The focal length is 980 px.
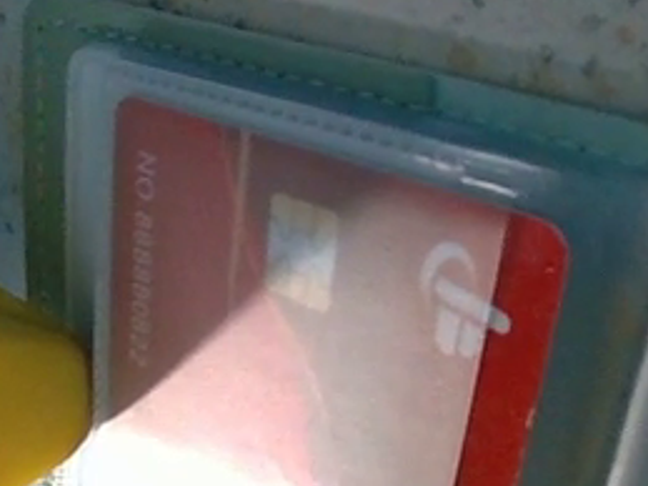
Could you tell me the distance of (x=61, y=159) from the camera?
131mm

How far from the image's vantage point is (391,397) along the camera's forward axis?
0.097 meters

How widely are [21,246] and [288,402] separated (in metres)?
0.064

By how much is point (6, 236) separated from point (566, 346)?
0.098 m

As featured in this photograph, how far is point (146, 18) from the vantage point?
121 mm

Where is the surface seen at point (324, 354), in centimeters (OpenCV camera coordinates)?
(0.0, 1.2, 10.2)

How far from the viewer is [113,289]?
12.1 cm

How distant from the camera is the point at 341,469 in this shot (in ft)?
0.339

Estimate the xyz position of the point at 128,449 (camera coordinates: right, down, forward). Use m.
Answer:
(-0.026, 0.027, 0.127)

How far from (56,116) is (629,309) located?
84mm

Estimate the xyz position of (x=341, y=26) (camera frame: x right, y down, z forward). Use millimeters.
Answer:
(2, -23, 105)

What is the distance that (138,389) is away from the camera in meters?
0.122

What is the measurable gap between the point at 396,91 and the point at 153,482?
0.195 feet

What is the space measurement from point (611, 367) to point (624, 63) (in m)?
0.026

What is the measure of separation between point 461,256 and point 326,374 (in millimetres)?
21

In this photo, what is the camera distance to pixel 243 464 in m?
0.112

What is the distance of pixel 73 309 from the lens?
12.8cm

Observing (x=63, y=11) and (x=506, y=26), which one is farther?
(x=63, y=11)

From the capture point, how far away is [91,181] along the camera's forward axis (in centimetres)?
12.0

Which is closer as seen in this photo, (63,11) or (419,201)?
(419,201)
